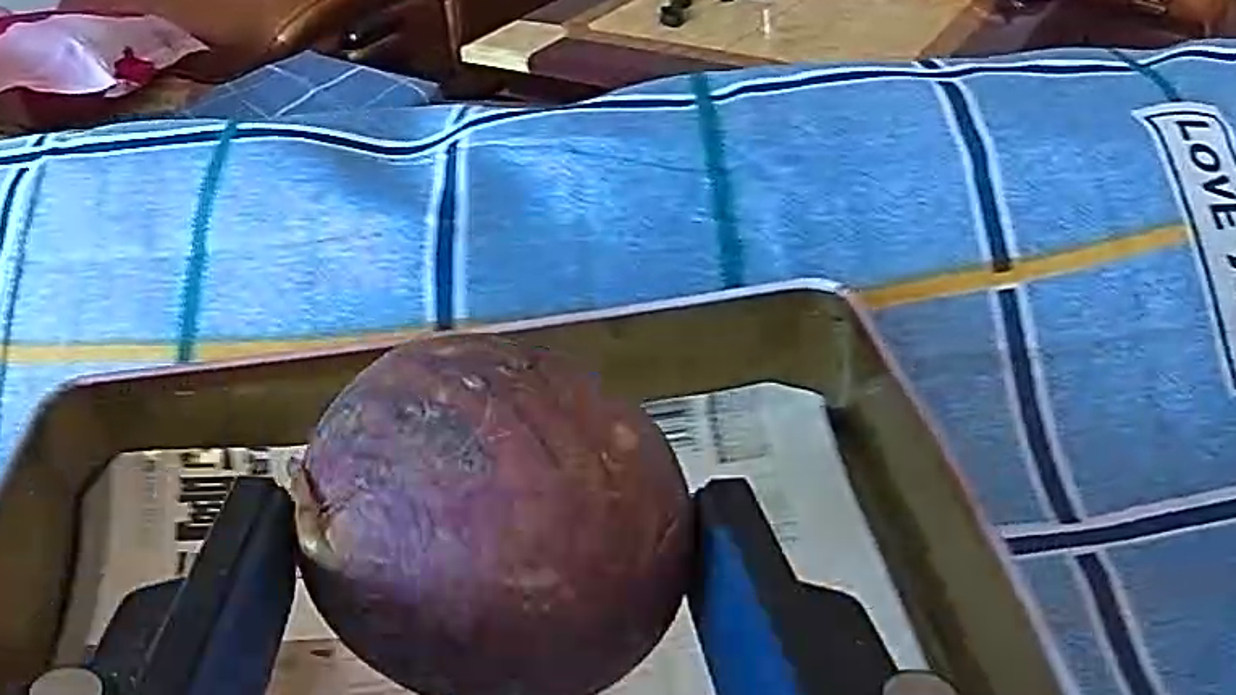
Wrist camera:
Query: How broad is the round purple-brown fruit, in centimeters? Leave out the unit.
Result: 4.7
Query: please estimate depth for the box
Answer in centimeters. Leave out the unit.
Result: 20.9
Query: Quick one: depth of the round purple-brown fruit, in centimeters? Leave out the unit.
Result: 10.1
